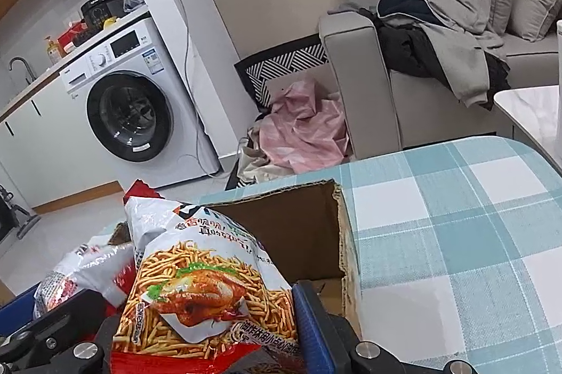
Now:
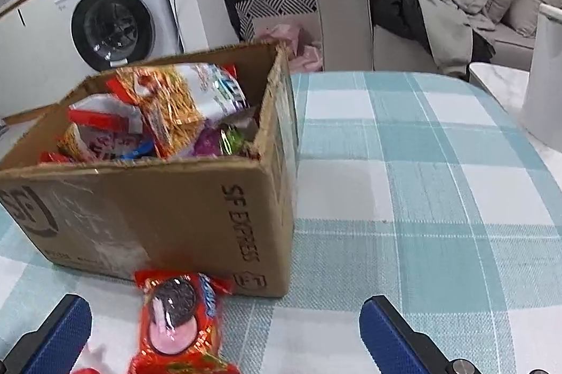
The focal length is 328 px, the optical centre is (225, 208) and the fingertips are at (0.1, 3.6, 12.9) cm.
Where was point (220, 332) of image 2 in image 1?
out of view
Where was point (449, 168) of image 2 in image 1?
[512, 267]
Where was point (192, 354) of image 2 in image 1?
out of view
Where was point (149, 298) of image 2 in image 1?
out of view
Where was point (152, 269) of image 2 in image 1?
out of view
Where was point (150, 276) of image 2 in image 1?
out of view
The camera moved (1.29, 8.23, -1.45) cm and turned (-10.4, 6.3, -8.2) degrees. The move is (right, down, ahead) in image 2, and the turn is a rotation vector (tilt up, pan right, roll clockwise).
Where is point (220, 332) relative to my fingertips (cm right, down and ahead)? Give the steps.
In image 1: out of view, so can't triangulate
Estimated depth ≈ 18.2 cm
Right of the camera ≈ -0.3 cm
Down from the camera ≈ 7.2 cm
From the fingertips = (right, down, depth) - fingertips = (-0.3, 7.2, 18.2) - (0.1, 3.6, 12.9) = (-0.4, 3.6, 5.3) cm
Between the fingers? no
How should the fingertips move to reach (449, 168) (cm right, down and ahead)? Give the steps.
In image 1: (512, 267)
Lens distortion: too large to triangulate
Estimated depth ≈ 24.9 cm
Right of the camera ≈ 20.6 cm
Down from the camera ≈ -3.7 cm
From the fingertips = (right, down, depth) - fingertips = (20.6, -3.7, 24.9) - (0.1, 3.6, 12.9) = (20.5, -7.3, 12.0) cm
Between the fingers? no
